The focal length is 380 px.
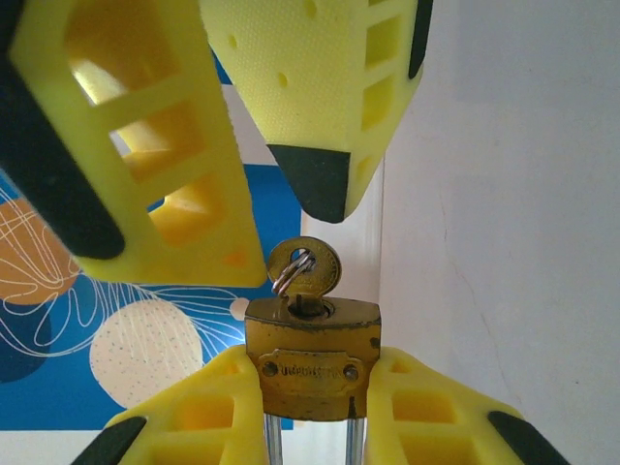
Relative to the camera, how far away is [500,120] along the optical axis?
0.927 ft

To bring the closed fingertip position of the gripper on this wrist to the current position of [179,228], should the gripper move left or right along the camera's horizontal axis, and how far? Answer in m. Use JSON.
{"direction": "left", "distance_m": 0.024}

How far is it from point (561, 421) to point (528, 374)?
0.033 meters

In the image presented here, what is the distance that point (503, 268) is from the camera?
0.271m

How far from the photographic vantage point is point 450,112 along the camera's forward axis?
1.198ft

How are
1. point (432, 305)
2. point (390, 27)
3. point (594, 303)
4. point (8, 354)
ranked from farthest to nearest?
point (8, 354)
point (432, 305)
point (594, 303)
point (390, 27)

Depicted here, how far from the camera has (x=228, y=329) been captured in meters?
0.591

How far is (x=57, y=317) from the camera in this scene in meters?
0.573

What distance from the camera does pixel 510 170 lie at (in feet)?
0.878

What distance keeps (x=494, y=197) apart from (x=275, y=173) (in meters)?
0.376

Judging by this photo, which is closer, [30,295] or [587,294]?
[587,294]

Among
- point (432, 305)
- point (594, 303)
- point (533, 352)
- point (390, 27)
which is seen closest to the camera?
point (390, 27)

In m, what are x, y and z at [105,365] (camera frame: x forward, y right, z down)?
(0.577, -0.314, 0.204)

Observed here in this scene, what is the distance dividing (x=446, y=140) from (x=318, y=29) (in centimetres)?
33.9

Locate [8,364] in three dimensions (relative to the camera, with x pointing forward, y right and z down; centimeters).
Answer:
(56.7, -45.4, 19.9)

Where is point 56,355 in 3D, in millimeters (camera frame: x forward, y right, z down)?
(572, -385, 187)

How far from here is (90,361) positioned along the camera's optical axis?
0.575 metres

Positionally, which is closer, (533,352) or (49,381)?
(533,352)

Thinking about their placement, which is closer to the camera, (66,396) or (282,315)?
(282,315)

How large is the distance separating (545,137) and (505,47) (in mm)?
91

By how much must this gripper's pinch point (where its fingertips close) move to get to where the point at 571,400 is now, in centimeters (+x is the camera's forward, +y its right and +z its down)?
(11.1, 13.9, 5.6)

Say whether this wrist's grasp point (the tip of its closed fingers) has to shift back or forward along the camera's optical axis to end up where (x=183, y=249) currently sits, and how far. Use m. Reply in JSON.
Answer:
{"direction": "back", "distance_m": 0.030}

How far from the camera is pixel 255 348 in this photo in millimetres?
82

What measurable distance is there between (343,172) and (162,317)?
0.573 metres

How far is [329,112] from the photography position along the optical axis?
0.076 metres

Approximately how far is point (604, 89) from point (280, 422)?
22.1 cm

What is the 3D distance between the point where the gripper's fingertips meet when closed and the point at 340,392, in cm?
1.7
